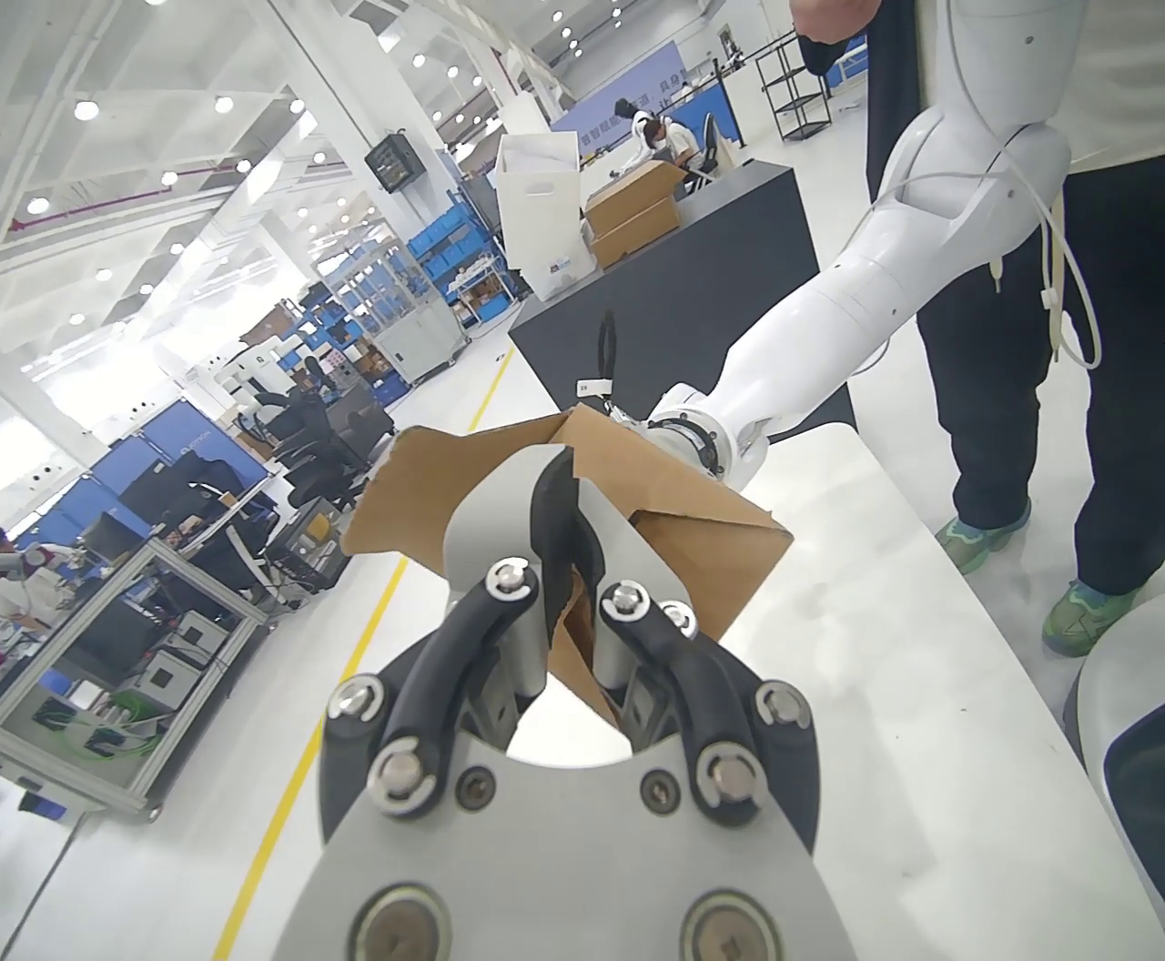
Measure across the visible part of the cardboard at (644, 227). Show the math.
Actual size ~ 21.6 cm
Opposite edges: (594, 257), (677, 209)
Apparent size = sqrt((677 - 594)**2 + (257 - 209)**2) = 96 px
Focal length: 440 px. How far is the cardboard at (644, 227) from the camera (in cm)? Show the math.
Distance = focal length * actual size / apparent size = 440 * 21.6 / 96 = 99.0 cm
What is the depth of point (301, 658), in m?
2.308
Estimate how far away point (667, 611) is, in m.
0.088
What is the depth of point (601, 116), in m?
5.974
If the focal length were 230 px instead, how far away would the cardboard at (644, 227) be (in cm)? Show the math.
Distance = focal length * actual size / apparent size = 230 * 21.6 / 96 = 51.8 cm
